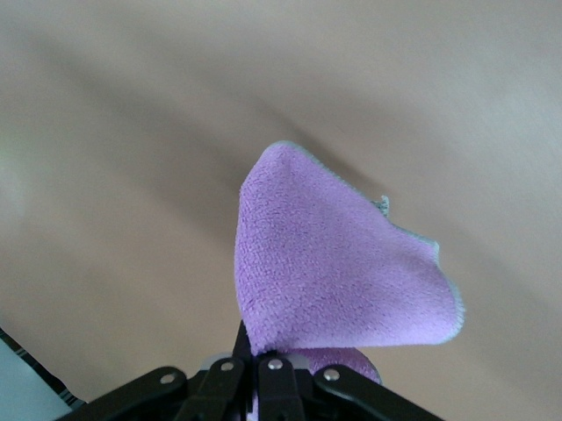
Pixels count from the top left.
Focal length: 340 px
Q1. Identify whichever of pixel (487, 20) and the purple cloth at (338, 273) lies farther from the camera.
A1. pixel (487, 20)

Q2. Distance of pixel (349, 338) relative to the purple cloth at (338, 273)?
A2. roughly 34 millimeters

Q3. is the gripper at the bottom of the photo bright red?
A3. no, it's black

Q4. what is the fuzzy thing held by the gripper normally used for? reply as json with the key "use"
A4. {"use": "wiping and cleaning surfaces"}

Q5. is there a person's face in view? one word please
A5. no

